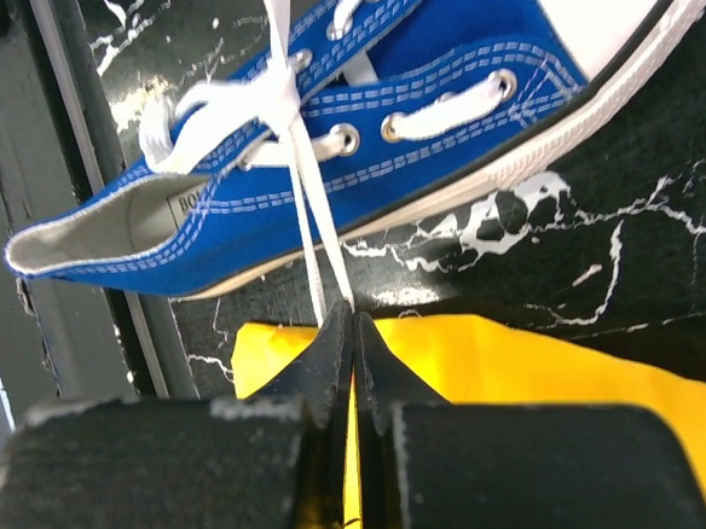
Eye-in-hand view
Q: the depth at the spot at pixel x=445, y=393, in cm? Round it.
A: 17
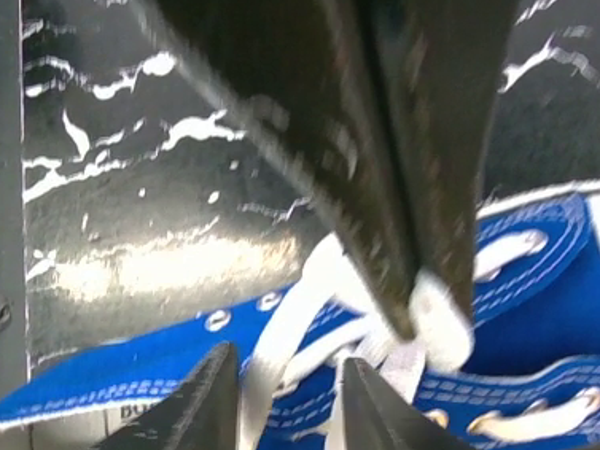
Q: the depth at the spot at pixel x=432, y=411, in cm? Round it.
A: 16
